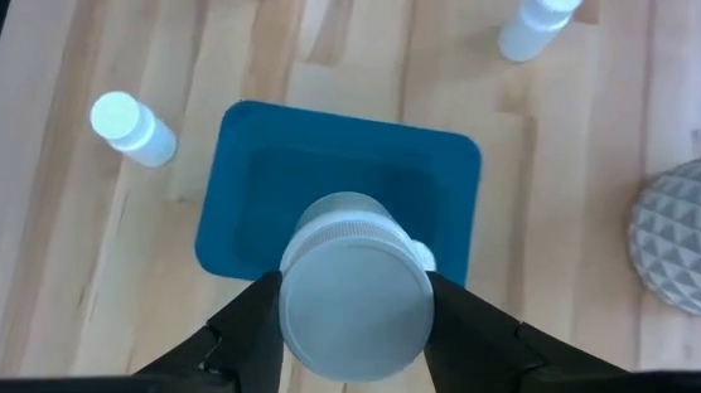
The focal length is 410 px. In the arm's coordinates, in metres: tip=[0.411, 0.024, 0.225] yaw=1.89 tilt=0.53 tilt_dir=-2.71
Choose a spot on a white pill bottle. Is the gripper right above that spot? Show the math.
White pill bottle: at (357, 302)
Going straight down, the gripper lands at: (360, 295)
Error right in the image ≈ -0.002 m
Error up in the image ≈ -0.002 m
Image right, in the arm's axes = (cos(yaw), sin(yaw)) = (cos(1.89), sin(1.89)) = (-0.314, 0.949)
Image up, in the arm's axes = (-sin(yaw), cos(yaw)) = (-0.949, -0.314)
Move = error right * image right + error up * image up = -0.002 * (-0.314, 0.949) + (-0.002) * (-0.949, -0.314) = (0.003, -0.001) m
New position = tip + move = (0.411, 0.024) + (0.003, -0.001) = (0.414, 0.023) m
Length of the move = sqrt(0.003^2 + (-0.001)^2) = 0.003 m
Lined up (within 0.02 m)? 0.003 < 0.02, so yes
